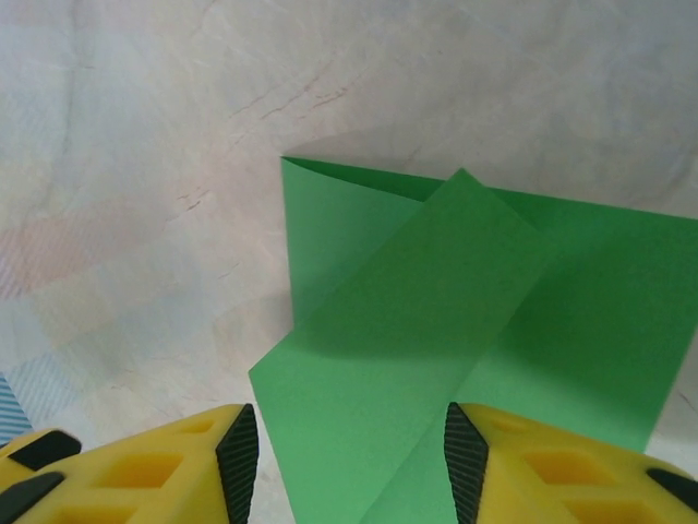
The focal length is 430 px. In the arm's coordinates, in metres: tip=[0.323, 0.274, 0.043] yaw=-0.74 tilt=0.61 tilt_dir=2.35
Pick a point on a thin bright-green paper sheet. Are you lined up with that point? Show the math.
Thin bright-green paper sheet: at (352, 393)
Spot straight below the gripper: (387, 384)
Error right in the image ≈ -0.009 m
Error up in the image ≈ -0.006 m
Image right, in the arm's axes = (cos(yaw), sin(yaw)) = (cos(-0.74), sin(-0.74)) = (0.738, -0.674)
Image up, in the arm's axes = (-sin(yaw), cos(yaw)) = (0.674, 0.738)
Move = error right × image right + error up × image up = -0.009 × (0.738, -0.674) + (-0.006) × (0.674, 0.738) = (-0.011, 0.002) m
Goal = tip + move = (0.323, 0.274) + (-0.011, 0.002) = (0.312, 0.276) m
Distance to move = √((-0.011)² + 0.002²) = 0.011 m
Lined up (within 0.02 m)? 0.011 < 0.02, so yes
